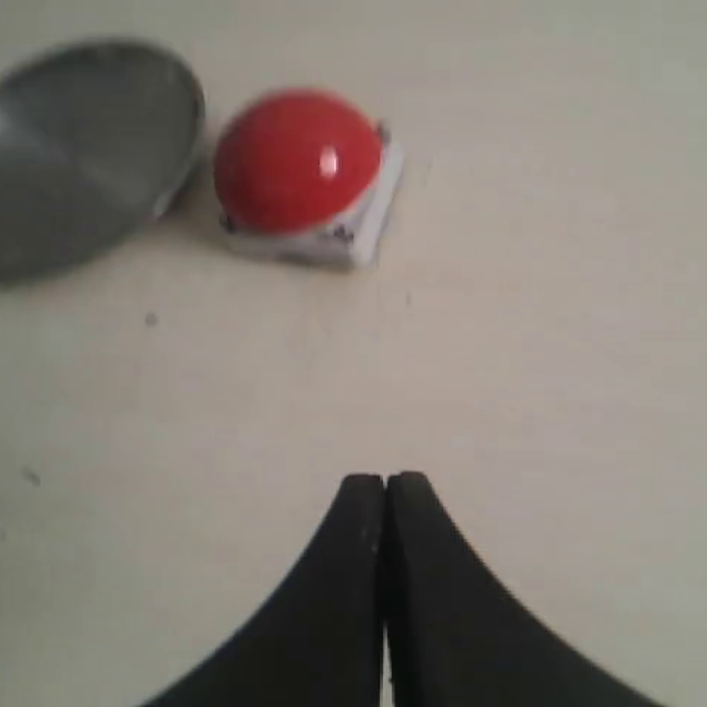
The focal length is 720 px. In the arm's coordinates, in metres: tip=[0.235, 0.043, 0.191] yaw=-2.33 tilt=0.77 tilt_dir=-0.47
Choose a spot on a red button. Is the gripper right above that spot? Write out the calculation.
Red button: at (299, 153)
Spot straight below the gripper: (498, 579)
Offset right in the picture ≈ -0.081 m
Offset up in the picture ≈ 0.193 m
Picture right, in the arm's axes = (cos(yaw), sin(yaw)) = (cos(-2.33), sin(-2.33)) = (-0.688, -0.725)
Picture up, in the arm's axes = (-sin(yaw), cos(yaw)) = (0.725, -0.688)
Move = offset right × picture right + offset up × picture up = -0.081 × (-0.688, -0.725) + 0.193 × (0.725, -0.688) = (0.196, -0.074) m
New position = tip + move = (0.235, 0.043) + (0.196, -0.074) = (0.431, -0.031) m
Length of the move = √(0.196² + (-0.074)²) = 0.210 m
Lined up (within 0.02 m)? 0.210 ≥ 0.02, so no
